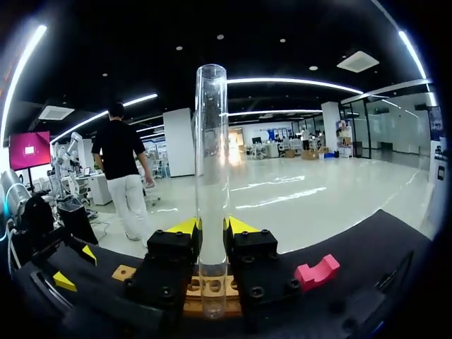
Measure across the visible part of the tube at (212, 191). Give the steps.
Physical span ≈ 2.2 cm
Edges: (196, 191), (228, 191)
Span in the image = 228 - 196 = 32 px
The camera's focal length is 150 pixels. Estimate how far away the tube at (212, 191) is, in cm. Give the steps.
Depth = focal length * physical span / span in the image = 150 * 2.2 / 32 = 10.3 cm
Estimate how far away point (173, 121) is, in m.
4.898
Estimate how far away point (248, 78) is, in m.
3.114
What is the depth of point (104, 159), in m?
1.227
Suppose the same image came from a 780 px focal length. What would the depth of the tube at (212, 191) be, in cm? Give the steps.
Depth = focal length * physical span / span in the image = 780 * 2.2 / 32 = 53.6 cm
